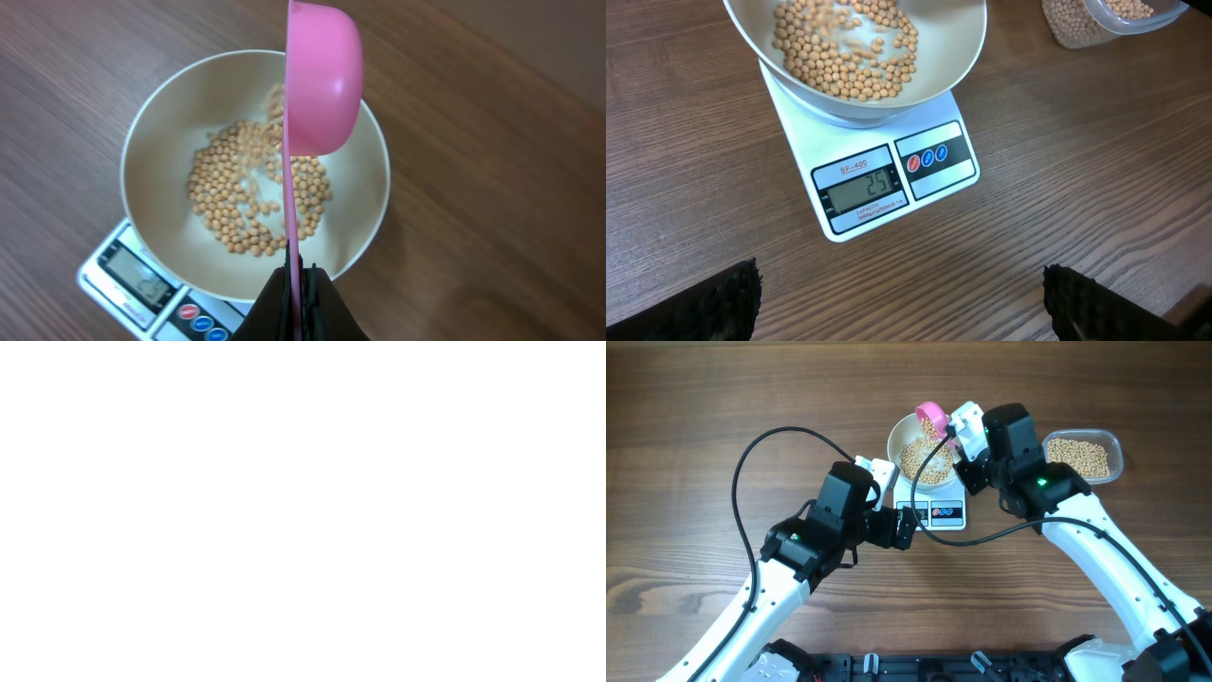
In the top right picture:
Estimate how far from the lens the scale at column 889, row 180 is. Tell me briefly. About 25.9 cm from the camera.
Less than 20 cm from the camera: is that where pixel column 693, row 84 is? No.
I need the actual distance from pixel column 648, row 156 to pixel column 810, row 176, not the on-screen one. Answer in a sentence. It comes to 11.8 cm.
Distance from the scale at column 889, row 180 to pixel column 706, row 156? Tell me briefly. 14.3 cm or so.
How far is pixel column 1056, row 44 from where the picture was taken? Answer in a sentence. Its depth is about 37.5 cm.
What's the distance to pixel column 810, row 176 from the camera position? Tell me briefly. 23.6 cm or so.
